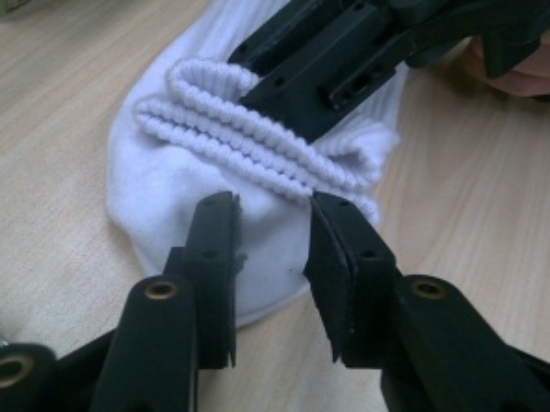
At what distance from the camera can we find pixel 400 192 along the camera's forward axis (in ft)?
0.493

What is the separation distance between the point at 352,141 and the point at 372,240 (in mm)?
39

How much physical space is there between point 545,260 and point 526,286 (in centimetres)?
1.7

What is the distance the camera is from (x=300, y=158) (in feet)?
0.340

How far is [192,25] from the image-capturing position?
145 millimetres

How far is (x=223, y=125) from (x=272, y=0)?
2.83 inches

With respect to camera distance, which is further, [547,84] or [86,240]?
[547,84]

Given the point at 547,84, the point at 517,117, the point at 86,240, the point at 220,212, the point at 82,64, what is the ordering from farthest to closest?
1. the point at 517,117
2. the point at 547,84
3. the point at 82,64
4. the point at 86,240
5. the point at 220,212

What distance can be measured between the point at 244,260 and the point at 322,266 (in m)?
0.017

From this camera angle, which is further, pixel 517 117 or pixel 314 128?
pixel 517 117

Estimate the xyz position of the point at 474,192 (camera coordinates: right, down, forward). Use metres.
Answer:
(0.076, -0.005, 0.164)

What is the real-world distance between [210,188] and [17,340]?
57mm

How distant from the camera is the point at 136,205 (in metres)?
0.086

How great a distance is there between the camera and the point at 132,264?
0.344 feet

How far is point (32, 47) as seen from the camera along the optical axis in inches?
4.86

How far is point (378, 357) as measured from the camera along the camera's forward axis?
7.8 centimetres

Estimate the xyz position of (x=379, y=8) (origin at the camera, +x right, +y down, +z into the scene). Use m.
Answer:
(0.026, -0.049, 0.102)

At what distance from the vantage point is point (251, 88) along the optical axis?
0.309ft

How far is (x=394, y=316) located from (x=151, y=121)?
0.208 feet

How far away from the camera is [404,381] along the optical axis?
0.234 feet

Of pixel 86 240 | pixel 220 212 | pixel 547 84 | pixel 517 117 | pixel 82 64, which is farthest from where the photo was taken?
pixel 517 117

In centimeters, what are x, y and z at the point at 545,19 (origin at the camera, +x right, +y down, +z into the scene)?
(7.3, -5.1, 11.6)

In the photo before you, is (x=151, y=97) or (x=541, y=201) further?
(x=541, y=201)
